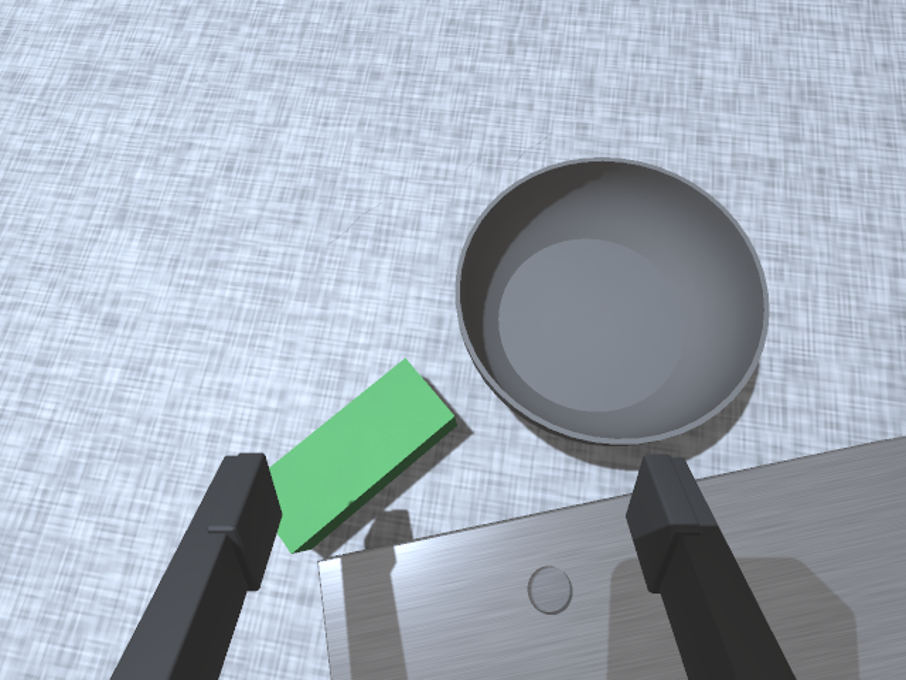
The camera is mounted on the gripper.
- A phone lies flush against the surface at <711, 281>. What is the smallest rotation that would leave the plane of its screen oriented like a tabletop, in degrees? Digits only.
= 59
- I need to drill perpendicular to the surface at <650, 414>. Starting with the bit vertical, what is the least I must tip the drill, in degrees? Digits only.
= 49
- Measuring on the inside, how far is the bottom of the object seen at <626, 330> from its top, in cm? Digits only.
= 3
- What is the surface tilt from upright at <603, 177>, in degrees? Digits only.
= 7
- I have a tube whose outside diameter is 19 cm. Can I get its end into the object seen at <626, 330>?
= Nope
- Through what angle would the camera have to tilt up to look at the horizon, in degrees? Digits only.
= 72
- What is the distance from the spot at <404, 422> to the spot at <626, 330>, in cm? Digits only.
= 9
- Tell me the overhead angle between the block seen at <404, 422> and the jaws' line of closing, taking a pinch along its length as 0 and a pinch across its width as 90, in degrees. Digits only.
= 40
